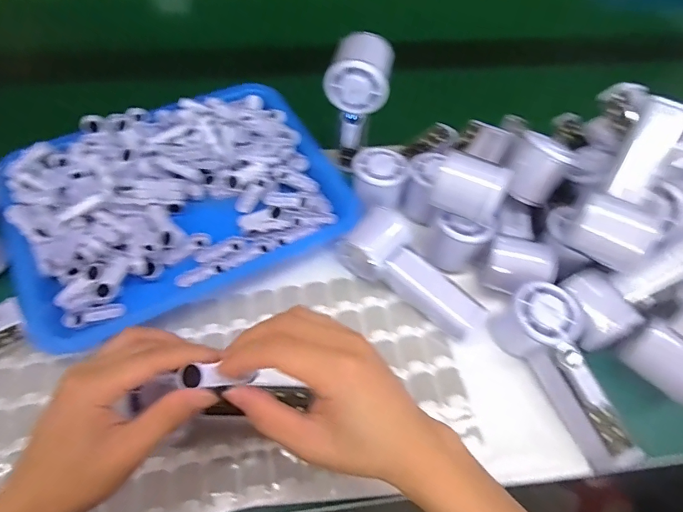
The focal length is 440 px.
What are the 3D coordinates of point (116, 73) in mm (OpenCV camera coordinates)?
(-529, -428, 1018)

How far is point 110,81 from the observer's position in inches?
40.07

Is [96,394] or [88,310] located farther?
[88,310]

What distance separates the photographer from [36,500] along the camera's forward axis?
0.229 metres

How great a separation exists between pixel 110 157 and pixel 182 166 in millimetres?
76

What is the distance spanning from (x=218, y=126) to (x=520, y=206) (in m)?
0.354

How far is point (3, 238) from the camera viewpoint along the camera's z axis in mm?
423

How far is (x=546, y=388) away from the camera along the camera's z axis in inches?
16.12

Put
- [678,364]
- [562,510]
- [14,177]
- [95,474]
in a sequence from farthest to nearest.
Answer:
[562,510] > [14,177] > [678,364] > [95,474]

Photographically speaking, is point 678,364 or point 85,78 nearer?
point 678,364

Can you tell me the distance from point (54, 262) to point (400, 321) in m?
0.344

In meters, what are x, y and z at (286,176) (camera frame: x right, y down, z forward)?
(-0.065, -0.093, 0.516)

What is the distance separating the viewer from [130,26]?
95.2 cm

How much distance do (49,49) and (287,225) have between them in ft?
2.360

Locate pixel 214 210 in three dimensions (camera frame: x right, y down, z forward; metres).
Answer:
(-0.146, -0.052, 0.500)

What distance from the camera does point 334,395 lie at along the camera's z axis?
0.242 meters

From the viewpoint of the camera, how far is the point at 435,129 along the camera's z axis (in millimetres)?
534

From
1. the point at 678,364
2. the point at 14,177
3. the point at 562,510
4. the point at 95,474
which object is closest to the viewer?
the point at 95,474

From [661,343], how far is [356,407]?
305 millimetres

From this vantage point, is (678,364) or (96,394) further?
(678,364)

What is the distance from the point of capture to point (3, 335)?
1.257ft

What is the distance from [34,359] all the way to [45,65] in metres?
0.725

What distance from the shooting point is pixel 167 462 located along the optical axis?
366mm
